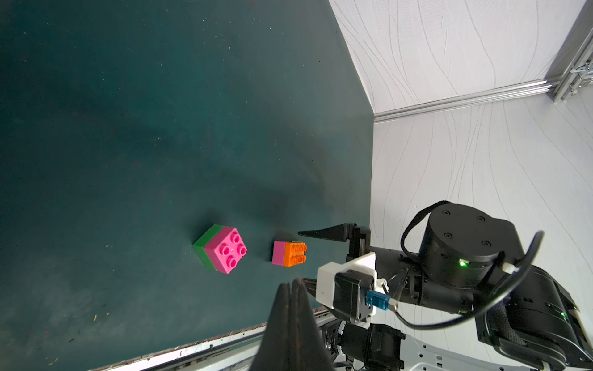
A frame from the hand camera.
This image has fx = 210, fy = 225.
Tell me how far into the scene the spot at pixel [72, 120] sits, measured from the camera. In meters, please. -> About 0.151 m
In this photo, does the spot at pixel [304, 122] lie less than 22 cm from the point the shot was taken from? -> No
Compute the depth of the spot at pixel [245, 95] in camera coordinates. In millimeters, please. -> About 294 mm
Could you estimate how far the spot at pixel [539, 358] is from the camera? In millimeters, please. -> About 196 mm
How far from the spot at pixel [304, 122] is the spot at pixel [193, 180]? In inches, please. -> About 10.5 in
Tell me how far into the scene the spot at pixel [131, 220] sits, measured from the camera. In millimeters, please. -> About 177 mm
